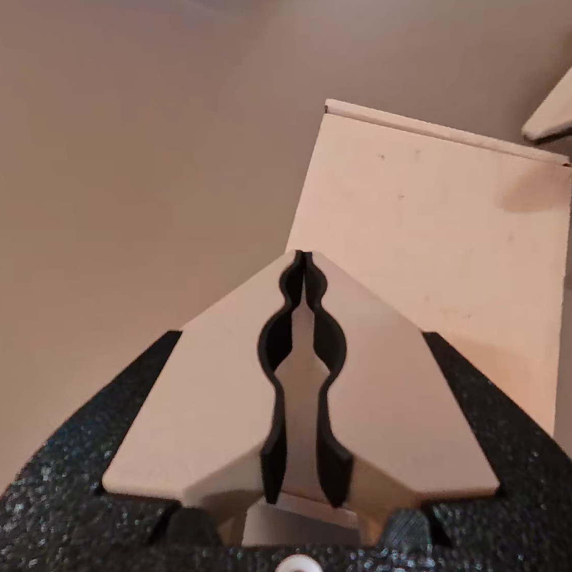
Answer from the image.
[request] Which one is deeper in the image, pixel 286,361 or pixel 45,206?
[reply] pixel 45,206
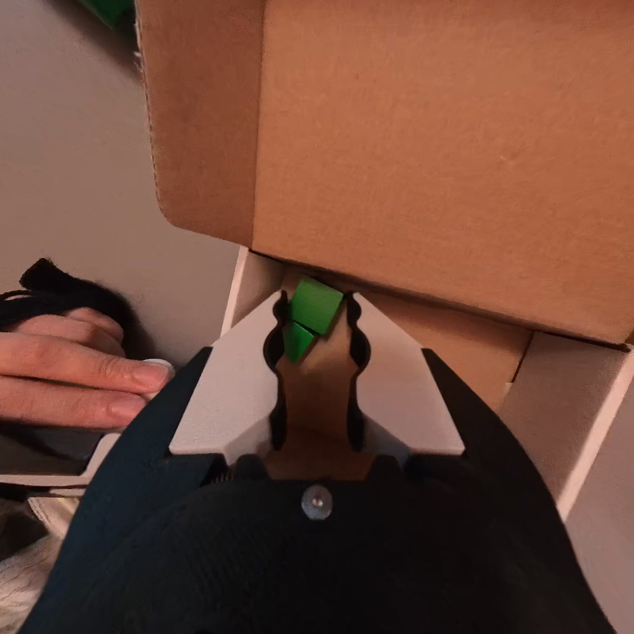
[request] Which one is deeper in the image, pixel 369,457 or pixel 568,315?
[reply] pixel 369,457
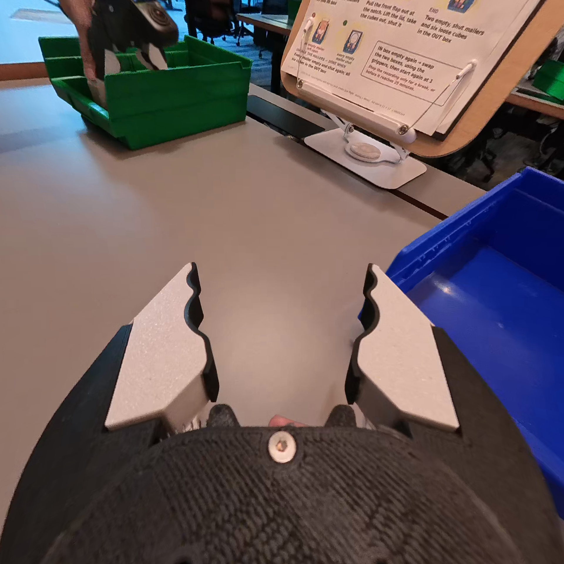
[request] Which one is deeper in the image, pixel 337,39 or pixel 509,164?
[reply] pixel 509,164
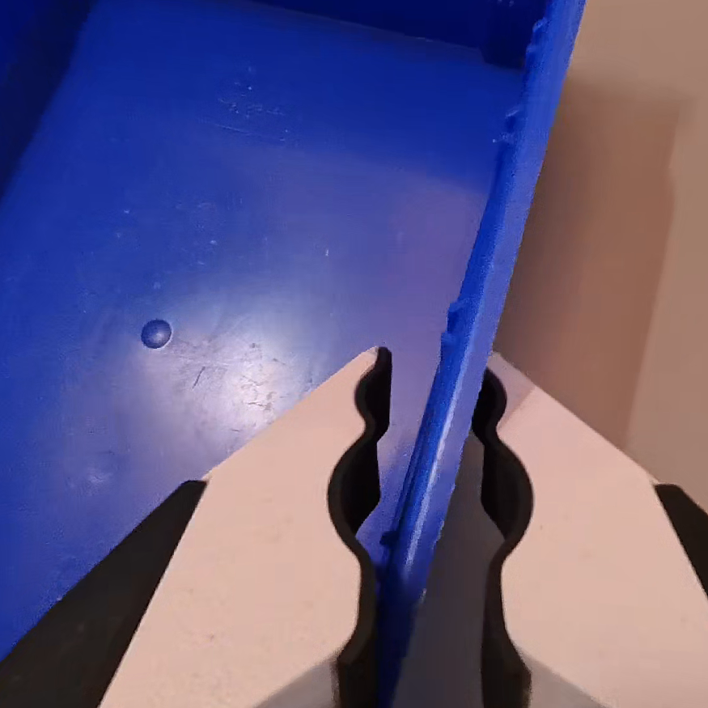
[request] Which one is deeper in the image, pixel 192,132 or pixel 467,344?
[reply] pixel 192,132
